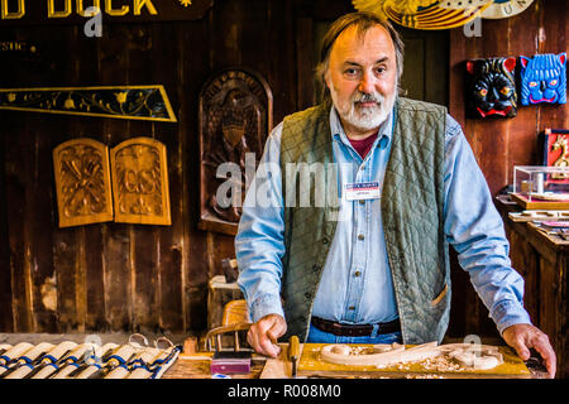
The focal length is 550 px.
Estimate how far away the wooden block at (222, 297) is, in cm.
376.8
